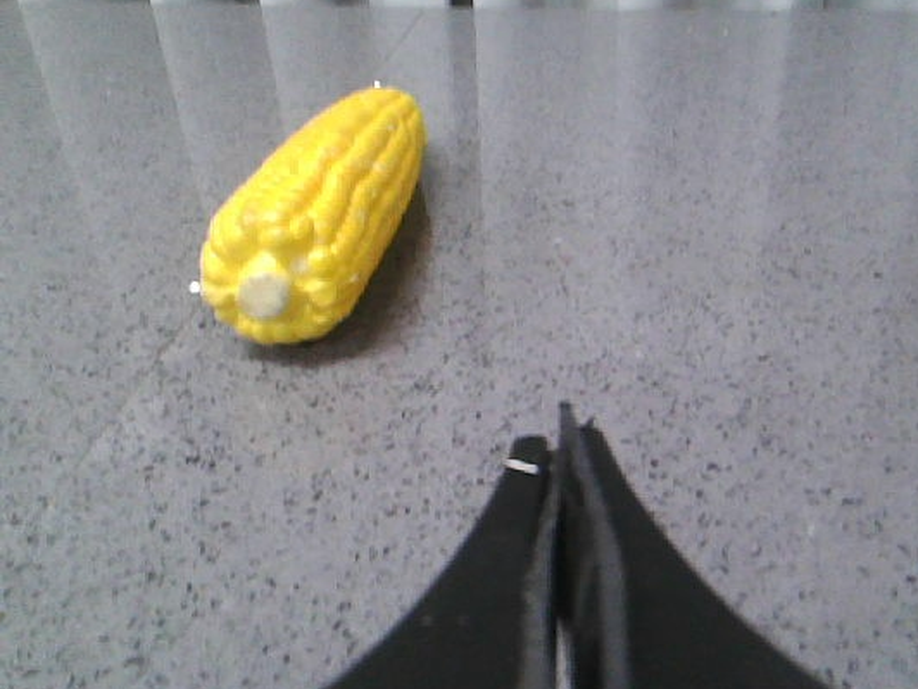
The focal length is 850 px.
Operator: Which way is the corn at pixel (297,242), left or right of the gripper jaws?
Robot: Left
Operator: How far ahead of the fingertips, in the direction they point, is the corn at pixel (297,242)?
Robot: Approx. 13.1 centimeters
